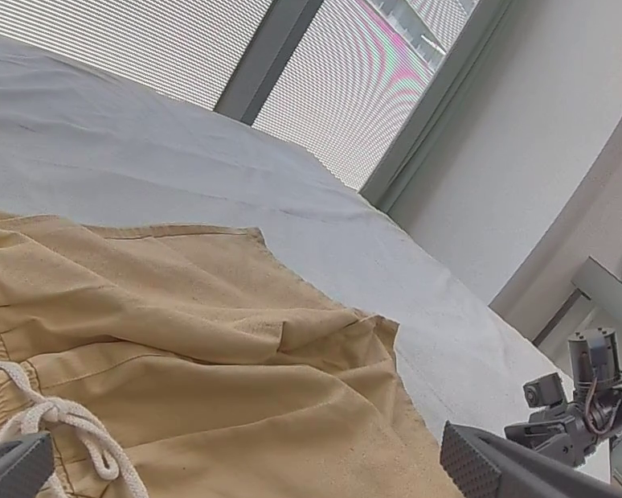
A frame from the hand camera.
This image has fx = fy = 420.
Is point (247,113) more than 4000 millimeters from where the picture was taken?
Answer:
No
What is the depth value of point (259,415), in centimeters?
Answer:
27.9 centimeters
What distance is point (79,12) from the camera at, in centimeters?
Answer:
95.6 centimeters
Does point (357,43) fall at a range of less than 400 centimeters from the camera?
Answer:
Yes
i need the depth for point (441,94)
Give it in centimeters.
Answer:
201.8 centimeters
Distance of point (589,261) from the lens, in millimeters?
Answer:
2116 millimeters
